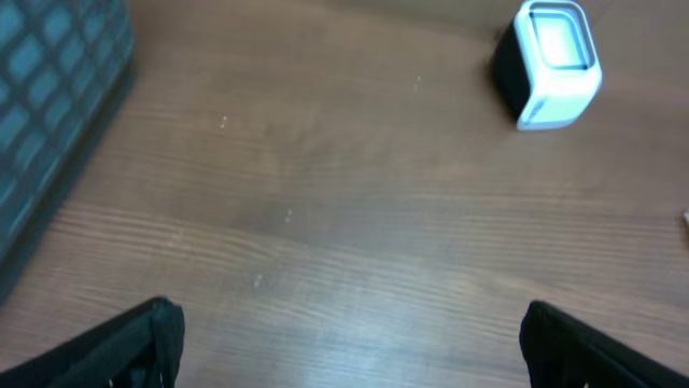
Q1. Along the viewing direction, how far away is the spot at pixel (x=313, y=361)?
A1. 257 mm.

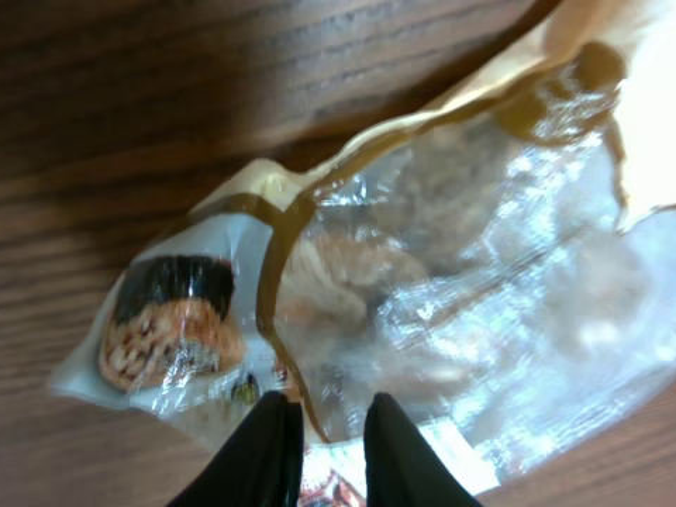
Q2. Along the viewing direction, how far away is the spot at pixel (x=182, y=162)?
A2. 107 mm.

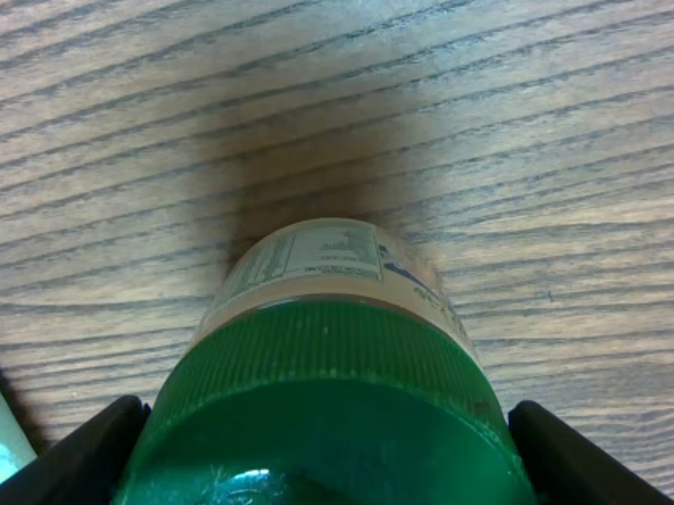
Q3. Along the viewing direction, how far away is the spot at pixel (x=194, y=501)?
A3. 68 mm.

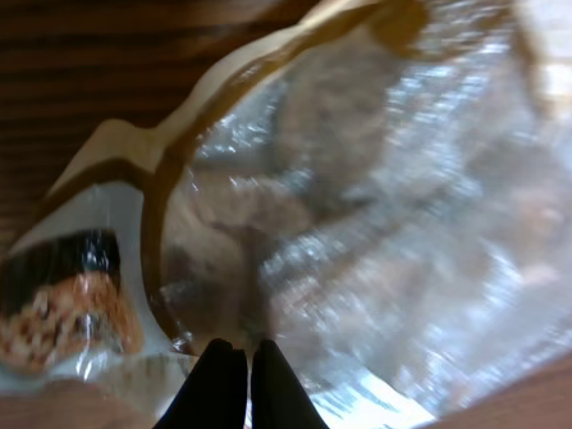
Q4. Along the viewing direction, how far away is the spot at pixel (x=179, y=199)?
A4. 96 mm.

